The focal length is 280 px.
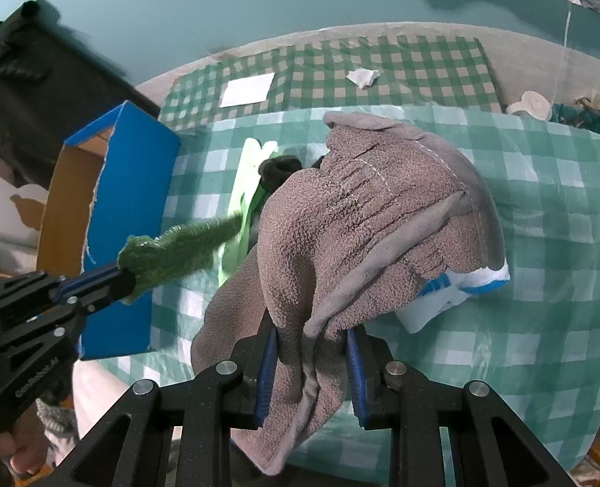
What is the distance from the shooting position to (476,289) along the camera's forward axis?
7.20 inches

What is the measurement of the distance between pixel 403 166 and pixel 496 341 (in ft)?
0.673

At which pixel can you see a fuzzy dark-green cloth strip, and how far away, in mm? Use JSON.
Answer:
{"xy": [174, 250], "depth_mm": 172}

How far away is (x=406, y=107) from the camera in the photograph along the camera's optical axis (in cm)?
25.4

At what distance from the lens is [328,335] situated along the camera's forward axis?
0.099 metres

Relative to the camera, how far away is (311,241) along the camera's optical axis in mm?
97

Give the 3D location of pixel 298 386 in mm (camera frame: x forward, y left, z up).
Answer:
(112, 1, -64)

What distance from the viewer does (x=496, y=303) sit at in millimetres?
195

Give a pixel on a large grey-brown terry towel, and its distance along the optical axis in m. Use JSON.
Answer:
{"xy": [368, 225], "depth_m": 0.089}

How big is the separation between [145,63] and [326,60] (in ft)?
2.520

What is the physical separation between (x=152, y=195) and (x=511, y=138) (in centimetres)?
43.3

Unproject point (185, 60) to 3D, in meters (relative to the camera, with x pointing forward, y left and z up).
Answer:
(0.854, 0.456, 0.721)

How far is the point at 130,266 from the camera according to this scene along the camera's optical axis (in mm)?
155

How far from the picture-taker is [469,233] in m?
0.084

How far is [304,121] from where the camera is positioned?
0.294 metres

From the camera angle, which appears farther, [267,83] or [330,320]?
[267,83]

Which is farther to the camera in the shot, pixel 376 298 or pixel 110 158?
pixel 110 158

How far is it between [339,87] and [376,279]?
735 millimetres

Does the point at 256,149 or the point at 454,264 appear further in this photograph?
the point at 256,149
